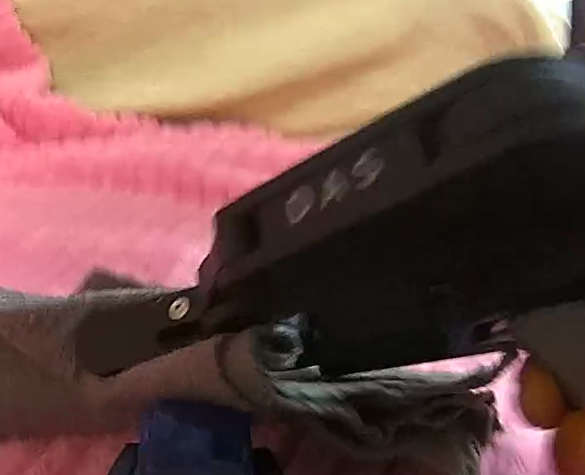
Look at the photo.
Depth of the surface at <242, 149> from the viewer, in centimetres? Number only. 39.9
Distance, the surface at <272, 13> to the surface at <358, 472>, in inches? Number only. 14.1
